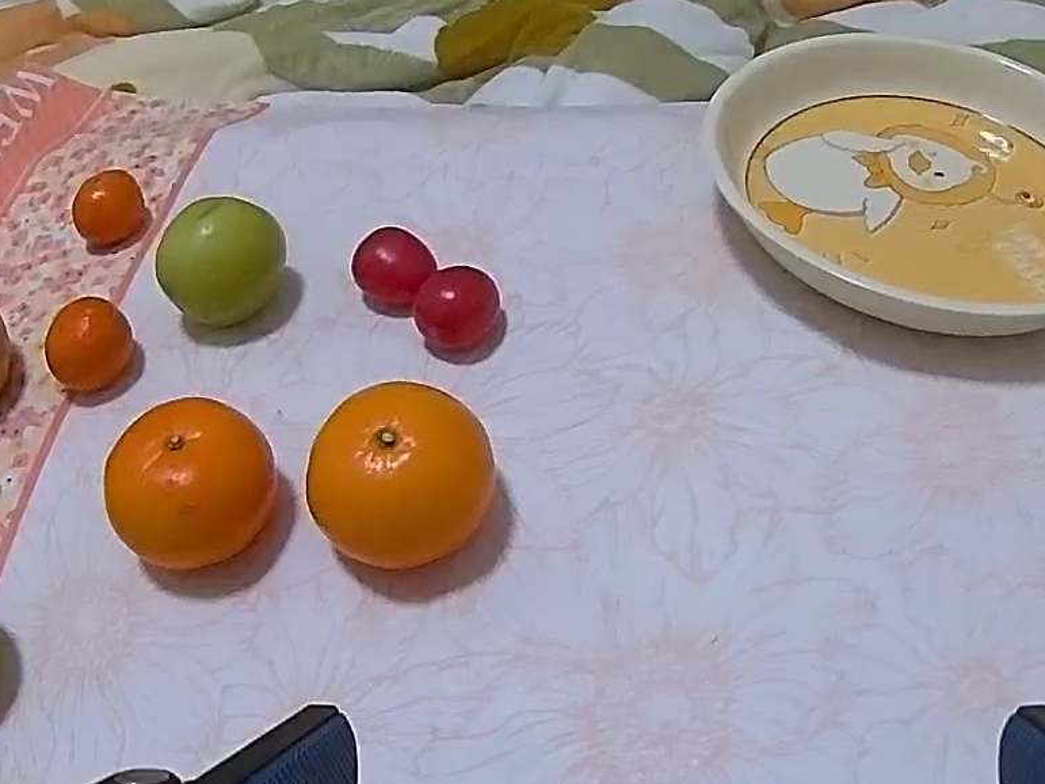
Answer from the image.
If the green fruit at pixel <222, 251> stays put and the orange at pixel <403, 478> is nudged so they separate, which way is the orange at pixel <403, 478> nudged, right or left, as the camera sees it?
right

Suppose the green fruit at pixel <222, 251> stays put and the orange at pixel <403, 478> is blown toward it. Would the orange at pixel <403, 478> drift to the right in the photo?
no

